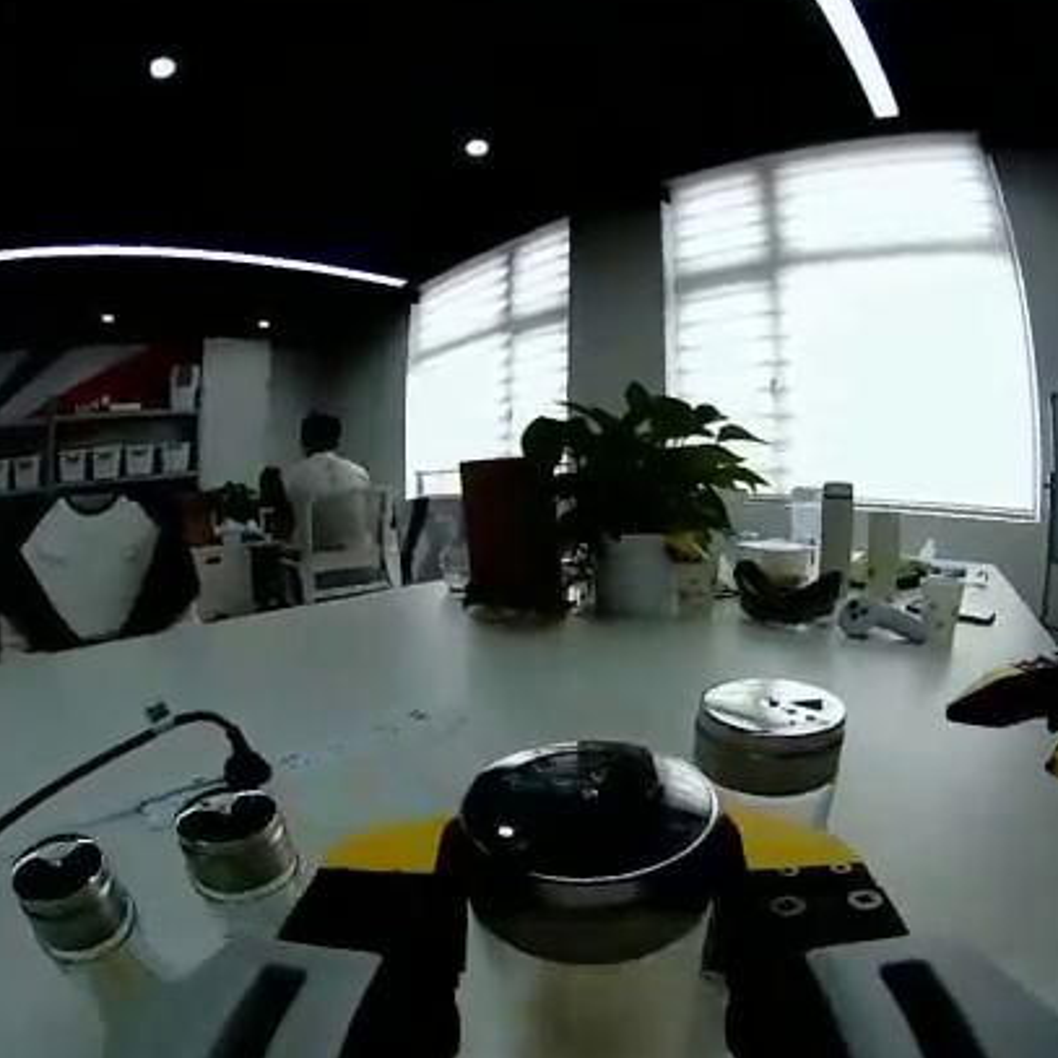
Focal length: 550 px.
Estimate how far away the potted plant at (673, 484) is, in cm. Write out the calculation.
Real size ≈ 30.5 cm
Edges: (560, 533), (740, 456)
Apparent size = sqrt((740 - 560)^2 + (533 - 456)^2) = 196 px
Depth = focal length * real size / apparent size = 550 * 30.5 / 196 = 85.6 cm
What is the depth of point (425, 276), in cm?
374.0
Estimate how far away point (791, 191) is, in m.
2.04
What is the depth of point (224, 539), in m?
2.31
